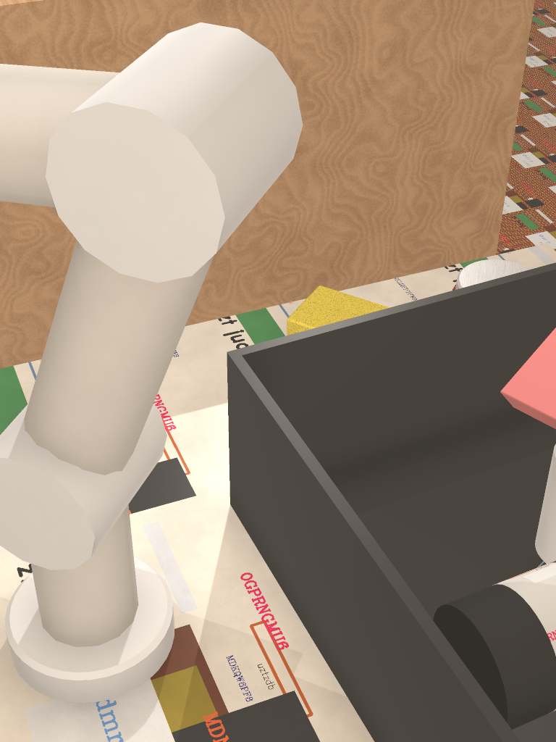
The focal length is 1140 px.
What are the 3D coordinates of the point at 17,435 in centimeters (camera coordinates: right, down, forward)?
(-16.8, 4.2, 73.8)

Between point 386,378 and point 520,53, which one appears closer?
point 386,378

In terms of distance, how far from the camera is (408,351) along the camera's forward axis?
3.235ft

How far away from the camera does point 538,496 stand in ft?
3.350

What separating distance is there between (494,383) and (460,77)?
431mm

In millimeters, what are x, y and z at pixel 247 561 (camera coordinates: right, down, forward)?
(-25, 160, 961)

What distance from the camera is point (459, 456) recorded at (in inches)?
41.78

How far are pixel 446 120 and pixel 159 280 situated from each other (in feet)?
2.754

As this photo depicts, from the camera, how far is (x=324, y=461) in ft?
3.353

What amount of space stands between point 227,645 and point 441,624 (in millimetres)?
204

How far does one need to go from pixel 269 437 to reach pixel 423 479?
0.226m

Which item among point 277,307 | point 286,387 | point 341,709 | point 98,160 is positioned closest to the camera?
point 98,160

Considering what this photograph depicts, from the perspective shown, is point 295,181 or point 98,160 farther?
point 295,181

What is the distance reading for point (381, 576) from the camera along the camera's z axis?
0.733 metres

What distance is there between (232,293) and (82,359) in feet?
2.344

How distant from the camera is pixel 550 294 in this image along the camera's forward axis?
102.4cm

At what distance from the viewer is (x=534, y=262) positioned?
52.29 inches

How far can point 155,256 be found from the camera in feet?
1.885

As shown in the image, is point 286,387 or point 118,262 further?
point 286,387

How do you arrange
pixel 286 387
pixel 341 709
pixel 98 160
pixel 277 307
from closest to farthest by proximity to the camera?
1. pixel 98 160
2. pixel 341 709
3. pixel 286 387
4. pixel 277 307

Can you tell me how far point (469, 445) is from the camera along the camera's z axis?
1.074m

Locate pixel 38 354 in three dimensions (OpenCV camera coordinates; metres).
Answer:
(-0.276, -0.019, 1.312)

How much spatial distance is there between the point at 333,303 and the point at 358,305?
0.088 feet
